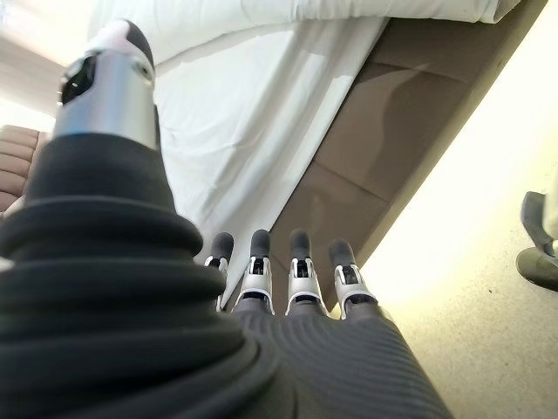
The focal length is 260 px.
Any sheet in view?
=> yes
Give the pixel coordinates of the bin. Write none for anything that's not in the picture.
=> none
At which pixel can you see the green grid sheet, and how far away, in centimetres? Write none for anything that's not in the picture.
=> none
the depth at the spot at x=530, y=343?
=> 41.3cm
